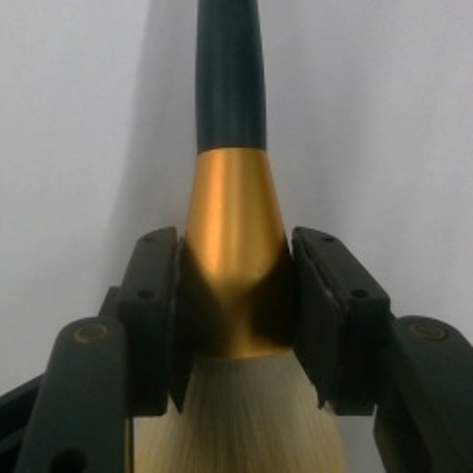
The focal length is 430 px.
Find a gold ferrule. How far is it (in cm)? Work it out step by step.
Position in the image: (237, 269)
Edge pixels: (237, 148), (237, 357)
Span in pixels = 357 - 148 = 209 px
Physical span ~ 4.0 cm
Depth = focal length * physical span / span in pixels = 430 * 4.0 / 209 = 8.2 cm
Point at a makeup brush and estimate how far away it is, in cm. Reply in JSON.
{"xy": [251, 426], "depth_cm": 7.8}
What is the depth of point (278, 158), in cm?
12.8
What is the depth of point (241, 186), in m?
0.084
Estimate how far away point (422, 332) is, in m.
0.067
